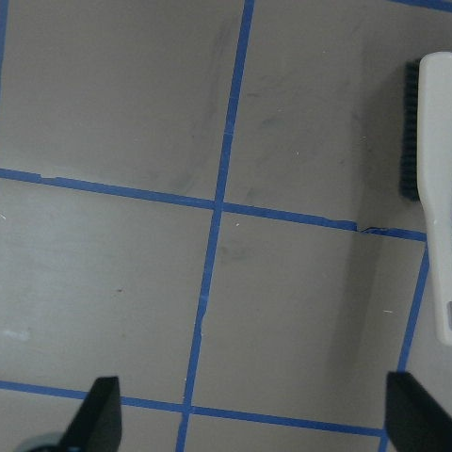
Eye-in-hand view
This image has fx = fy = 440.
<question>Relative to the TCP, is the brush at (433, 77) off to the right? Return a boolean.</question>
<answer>true</answer>
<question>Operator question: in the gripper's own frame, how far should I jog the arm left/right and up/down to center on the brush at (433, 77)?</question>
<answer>right: 18.9 cm, up: 17.4 cm</answer>
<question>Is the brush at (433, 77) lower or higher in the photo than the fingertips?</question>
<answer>higher</answer>
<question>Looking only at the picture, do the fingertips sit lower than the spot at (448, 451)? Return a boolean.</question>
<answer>false</answer>
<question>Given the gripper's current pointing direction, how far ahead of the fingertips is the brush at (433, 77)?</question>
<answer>roughly 26.3 cm</answer>
